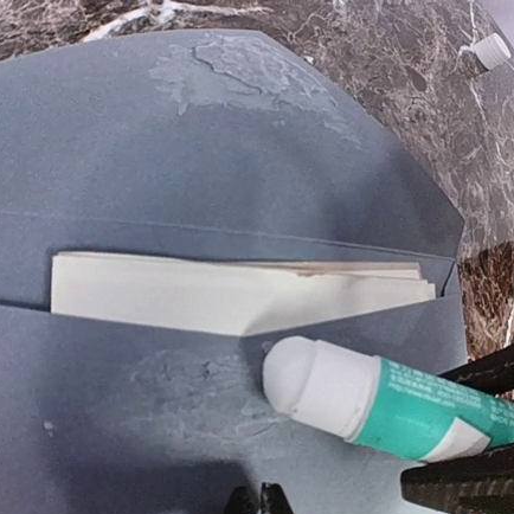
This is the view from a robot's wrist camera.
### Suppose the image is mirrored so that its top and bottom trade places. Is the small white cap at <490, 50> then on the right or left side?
right

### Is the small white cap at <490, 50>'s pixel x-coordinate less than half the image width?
no

